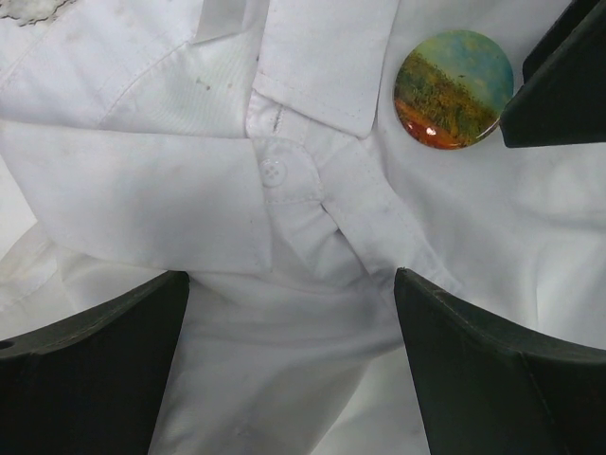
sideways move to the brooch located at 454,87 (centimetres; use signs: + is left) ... -6.3
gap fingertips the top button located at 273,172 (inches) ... 1.7
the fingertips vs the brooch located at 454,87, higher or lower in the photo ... lower
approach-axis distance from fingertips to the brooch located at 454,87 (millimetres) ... 50
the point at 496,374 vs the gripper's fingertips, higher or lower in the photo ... lower
